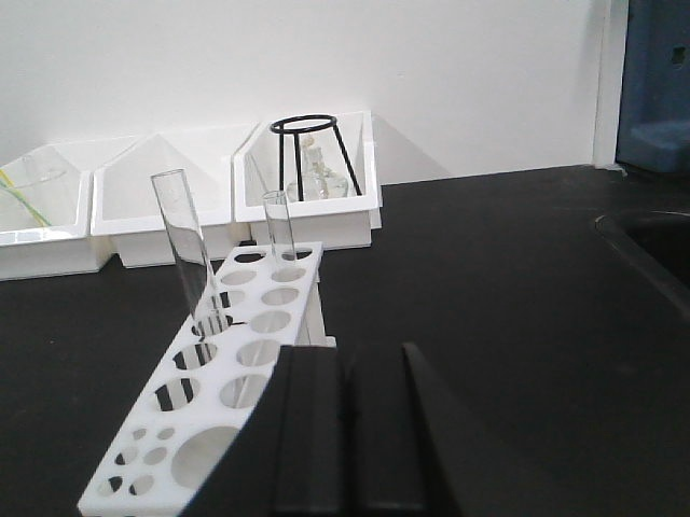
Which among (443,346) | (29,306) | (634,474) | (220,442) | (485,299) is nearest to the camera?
(220,442)

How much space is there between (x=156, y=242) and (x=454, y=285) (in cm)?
32.8

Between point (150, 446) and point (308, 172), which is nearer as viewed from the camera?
point (150, 446)

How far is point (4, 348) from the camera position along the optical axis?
1.596ft

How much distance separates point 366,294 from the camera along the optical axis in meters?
0.50

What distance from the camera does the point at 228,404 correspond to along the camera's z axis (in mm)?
240

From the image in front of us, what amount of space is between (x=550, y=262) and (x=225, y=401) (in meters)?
0.38

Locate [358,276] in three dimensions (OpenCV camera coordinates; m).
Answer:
(0.013, 0.036, 0.534)

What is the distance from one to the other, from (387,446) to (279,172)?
2.044 ft

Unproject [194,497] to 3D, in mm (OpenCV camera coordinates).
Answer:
(-19, 33, 69)

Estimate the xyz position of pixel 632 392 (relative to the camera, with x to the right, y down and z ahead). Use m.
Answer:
(0.185, 0.098, 0.347)

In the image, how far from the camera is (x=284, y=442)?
0.08 m

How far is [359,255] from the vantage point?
22.68 inches

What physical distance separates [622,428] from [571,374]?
0.175 feet

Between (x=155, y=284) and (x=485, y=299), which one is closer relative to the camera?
(x=485, y=299)

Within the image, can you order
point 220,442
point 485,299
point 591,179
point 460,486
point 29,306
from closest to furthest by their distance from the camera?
point 460,486 < point 220,442 < point 485,299 < point 29,306 < point 591,179

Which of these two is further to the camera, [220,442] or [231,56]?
[231,56]

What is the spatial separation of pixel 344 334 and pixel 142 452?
0.24 m

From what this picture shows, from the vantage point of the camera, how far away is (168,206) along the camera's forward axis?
27.6cm

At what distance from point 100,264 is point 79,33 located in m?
0.32

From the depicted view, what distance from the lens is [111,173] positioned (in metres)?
0.61

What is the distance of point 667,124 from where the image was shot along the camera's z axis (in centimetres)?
70.7

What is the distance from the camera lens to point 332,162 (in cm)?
66.5
